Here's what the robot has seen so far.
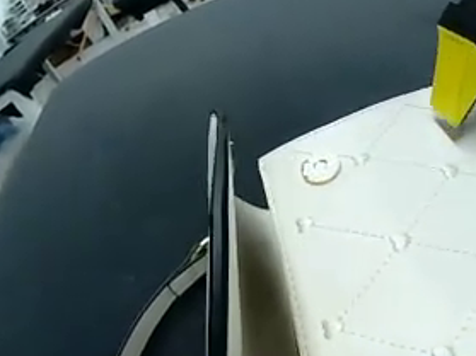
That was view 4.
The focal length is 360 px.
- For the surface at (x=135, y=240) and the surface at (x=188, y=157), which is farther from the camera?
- the surface at (x=188, y=157)
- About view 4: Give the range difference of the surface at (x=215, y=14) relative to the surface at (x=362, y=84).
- 26.7cm
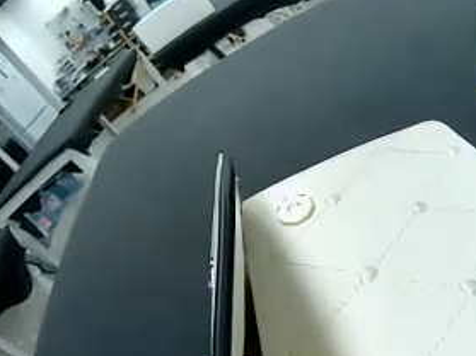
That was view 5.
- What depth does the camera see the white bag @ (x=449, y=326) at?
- 14.7cm
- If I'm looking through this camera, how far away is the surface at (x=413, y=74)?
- 32.1cm
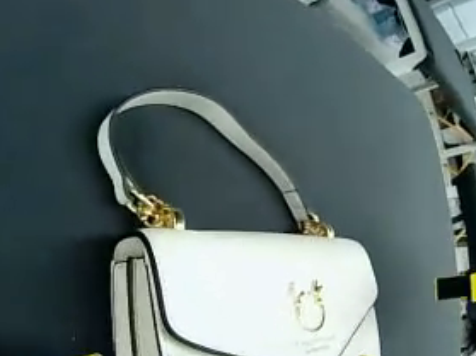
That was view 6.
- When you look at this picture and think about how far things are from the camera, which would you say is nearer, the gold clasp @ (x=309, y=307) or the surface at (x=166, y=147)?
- the gold clasp @ (x=309, y=307)
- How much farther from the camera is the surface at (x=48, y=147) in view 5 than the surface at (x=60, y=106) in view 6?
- 128.5cm
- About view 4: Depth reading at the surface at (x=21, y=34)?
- 425.4cm
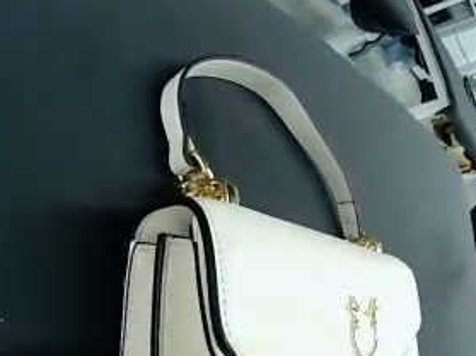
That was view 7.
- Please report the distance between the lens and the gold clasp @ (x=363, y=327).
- 17.7cm
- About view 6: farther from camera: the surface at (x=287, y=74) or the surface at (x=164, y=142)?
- the surface at (x=287, y=74)
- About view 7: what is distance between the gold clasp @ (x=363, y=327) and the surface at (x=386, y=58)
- 408.2cm
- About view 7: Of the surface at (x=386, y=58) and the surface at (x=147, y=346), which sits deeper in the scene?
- the surface at (x=386, y=58)
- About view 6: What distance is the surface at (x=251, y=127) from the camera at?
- 30.7cm
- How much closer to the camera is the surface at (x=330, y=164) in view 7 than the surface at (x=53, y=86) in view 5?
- 463.5cm
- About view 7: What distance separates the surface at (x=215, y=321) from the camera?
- 10.3cm
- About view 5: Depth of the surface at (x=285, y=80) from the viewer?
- 46.8cm
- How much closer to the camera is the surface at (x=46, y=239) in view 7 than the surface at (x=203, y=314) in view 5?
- 12.8cm
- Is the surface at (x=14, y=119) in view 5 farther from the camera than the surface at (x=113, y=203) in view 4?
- yes
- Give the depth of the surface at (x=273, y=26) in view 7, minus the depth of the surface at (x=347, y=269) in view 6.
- 4.8cm
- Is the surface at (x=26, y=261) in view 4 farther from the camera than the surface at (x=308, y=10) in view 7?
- no
